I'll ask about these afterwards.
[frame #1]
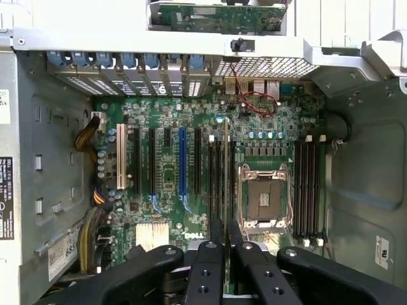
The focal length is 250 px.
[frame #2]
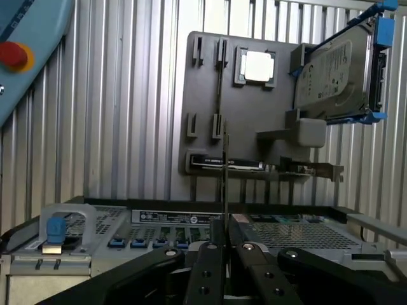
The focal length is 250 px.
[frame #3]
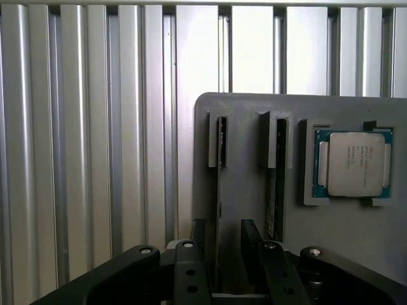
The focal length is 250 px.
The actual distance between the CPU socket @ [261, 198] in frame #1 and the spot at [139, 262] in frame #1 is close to 0.289 m.
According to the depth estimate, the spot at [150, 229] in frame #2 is 0.333 m from the camera.
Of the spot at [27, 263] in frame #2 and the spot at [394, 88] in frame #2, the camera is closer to the spot at [27, 263] in frame #2.
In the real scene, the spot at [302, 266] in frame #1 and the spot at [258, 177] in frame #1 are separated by 0.269 m, point to point.
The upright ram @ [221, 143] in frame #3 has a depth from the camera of 0.158 m.
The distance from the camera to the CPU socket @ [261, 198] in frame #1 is 0.361 m.
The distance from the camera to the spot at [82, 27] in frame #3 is 0.178 m.
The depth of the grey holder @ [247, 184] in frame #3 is 0.176 m.
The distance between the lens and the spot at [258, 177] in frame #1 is 0.359 m.
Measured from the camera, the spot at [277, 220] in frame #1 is 0.363 m away.
